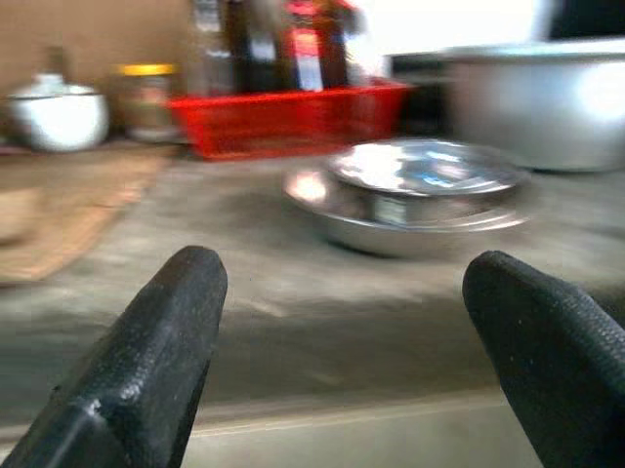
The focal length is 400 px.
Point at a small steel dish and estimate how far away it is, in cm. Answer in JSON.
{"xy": [415, 180], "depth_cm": 37.0}
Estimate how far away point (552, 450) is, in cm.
6.9
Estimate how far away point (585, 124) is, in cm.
39.3
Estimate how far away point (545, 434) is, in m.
0.071
